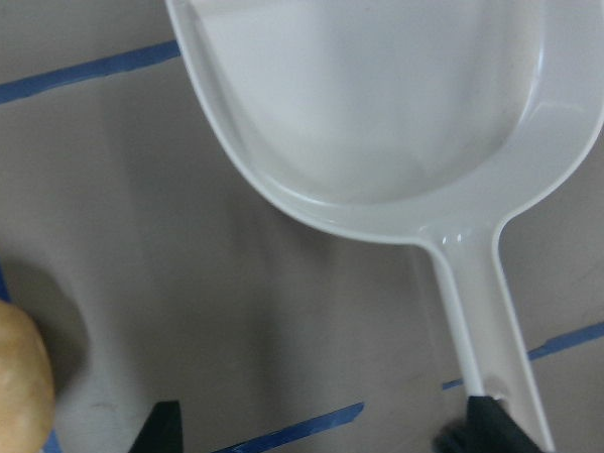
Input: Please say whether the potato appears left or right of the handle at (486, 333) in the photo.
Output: left
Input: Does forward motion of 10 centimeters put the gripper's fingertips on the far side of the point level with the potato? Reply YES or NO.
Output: YES
